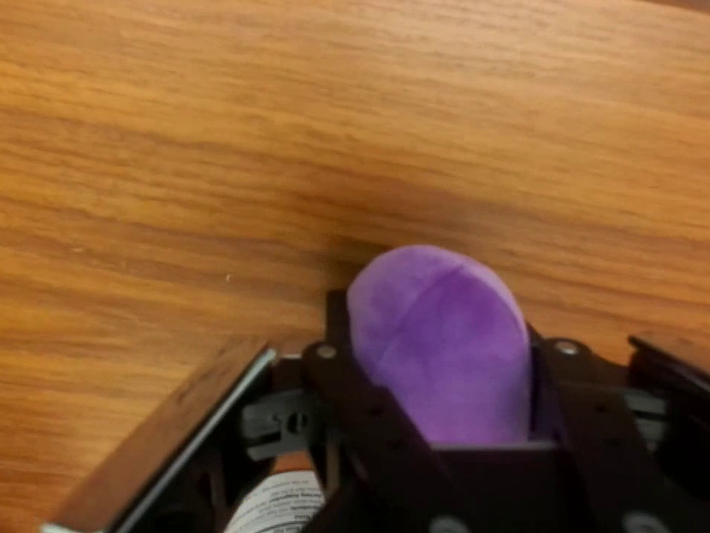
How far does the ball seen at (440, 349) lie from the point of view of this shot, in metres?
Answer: around 0.127 metres
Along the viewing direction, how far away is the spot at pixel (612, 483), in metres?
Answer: around 0.077 metres
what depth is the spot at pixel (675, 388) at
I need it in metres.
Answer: around 0.113 metres
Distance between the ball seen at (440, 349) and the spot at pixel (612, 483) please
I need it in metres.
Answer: around 0.054 metres
